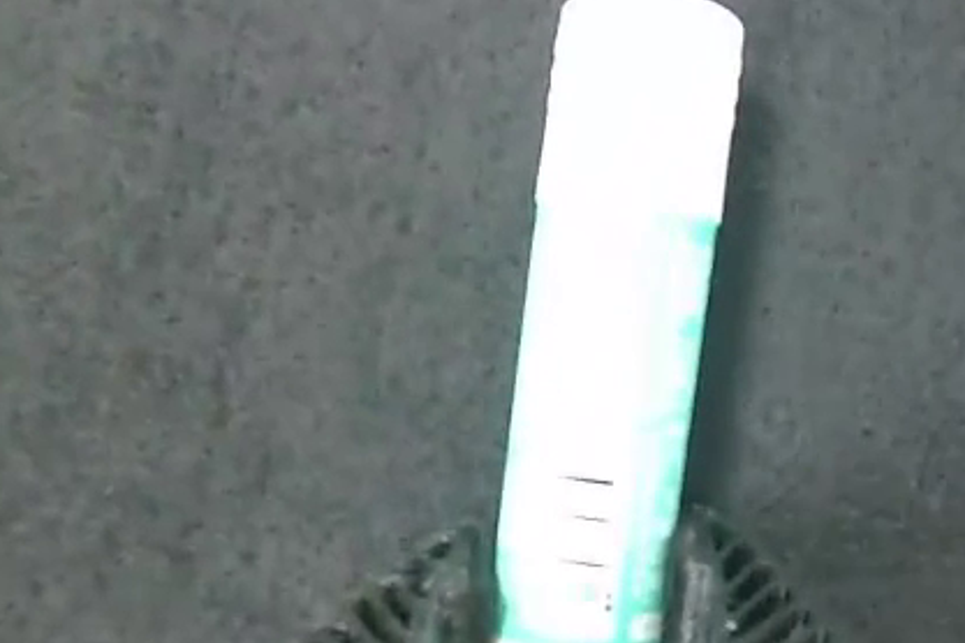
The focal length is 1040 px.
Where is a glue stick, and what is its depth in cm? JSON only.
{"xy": [616, 322], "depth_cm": 13.4}
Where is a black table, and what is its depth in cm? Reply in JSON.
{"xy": [135, 227], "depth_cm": 16.6}
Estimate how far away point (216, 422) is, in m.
0.165
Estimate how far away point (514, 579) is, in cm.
12.4
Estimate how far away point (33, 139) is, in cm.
16.7
